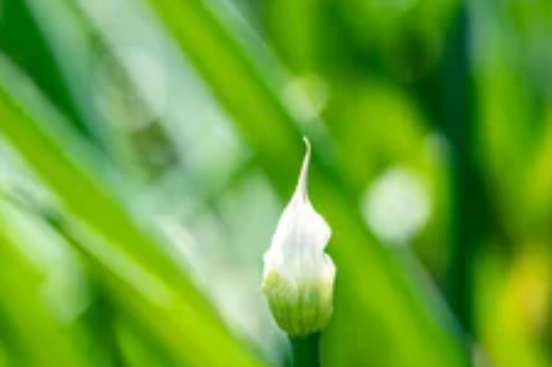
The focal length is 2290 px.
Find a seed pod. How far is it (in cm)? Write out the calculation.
Position in the image: (299, 264)
Edge pixels: (299, 336), (306, 144)
Size in the image = √((306 - 299)² + (336 - 144)²) = 192 px
True size ≈ 3.5 cm
Depth = focal length · true size / size in the image = 2290 · 3.5 / 192 = 41.7 cm
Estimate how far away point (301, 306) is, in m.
0.417
